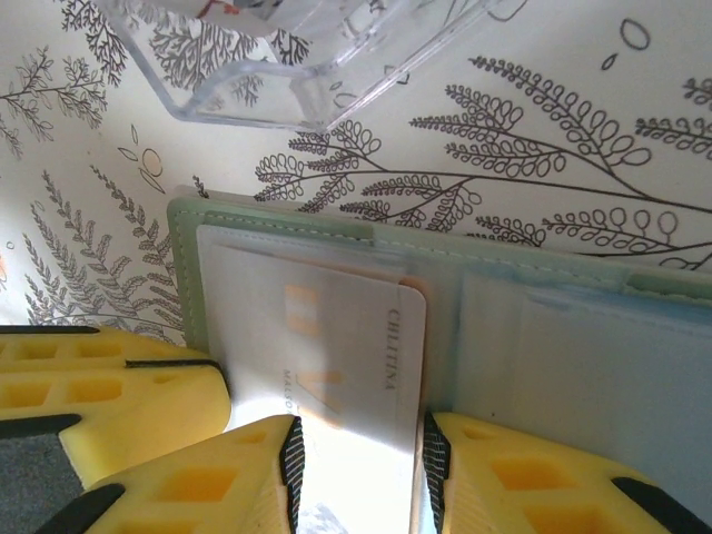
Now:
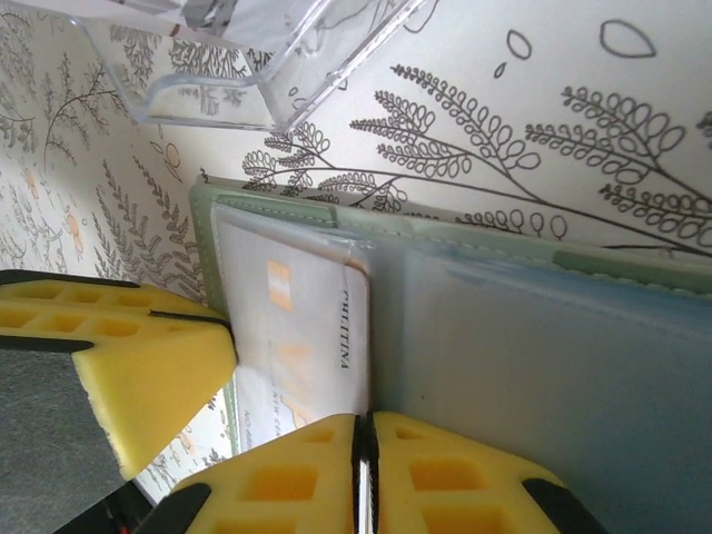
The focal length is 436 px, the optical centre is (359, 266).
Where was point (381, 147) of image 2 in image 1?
[450, 146]
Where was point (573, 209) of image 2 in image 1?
[687, 205]
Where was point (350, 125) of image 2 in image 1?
[411, 122]
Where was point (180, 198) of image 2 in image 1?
[160, 212]
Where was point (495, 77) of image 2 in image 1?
[602, 69]
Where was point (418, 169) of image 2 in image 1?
[498, 169]
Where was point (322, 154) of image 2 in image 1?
[369, 155]
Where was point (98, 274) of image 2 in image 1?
[31, 306]
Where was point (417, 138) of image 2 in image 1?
[499, 136]
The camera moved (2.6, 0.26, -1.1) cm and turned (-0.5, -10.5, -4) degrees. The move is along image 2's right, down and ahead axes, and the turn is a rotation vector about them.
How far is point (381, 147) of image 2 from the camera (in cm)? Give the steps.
In image 1: (450, 146)
Lens distortion: small
With the camera's turn undone = (450, 146) rotated by (0.5, 10.5, 4) degrees = (547, 145)
Parallax in x = 547 − 381 = 166 px
Pixels from centre = 547 − 359 = 188 px
Depth = (focal length × move right − pixels from centre × move ahead) ÷ parallax = (436 × 2.6 − 188 × (-1.1)) ÷ 166 = (1133.6 − (-206.8)) ÷ 166 = 1340.4 ÷ 166 = 8.1 cm
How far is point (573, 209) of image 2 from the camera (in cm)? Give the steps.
In image 1: (687, 205)
Lens distortion: small
With the camera's turn undone = (687, 205) rotated by (0.5, 10.5, 4) degrees = (839, 220)
Parallax in x = 839 − 573 = 266 px
Pixels from centre = 839 − 359 = 480 px
Depth = (focal length × move right − pixels from centre × move ahead) ÷ parallax = (436 × 2.6 − 480 × (-1.1)) ÷ 266 = (1133.6 − (-528)) ÷ 266 = 1661.6 ÷ 266 = 6.2 cm
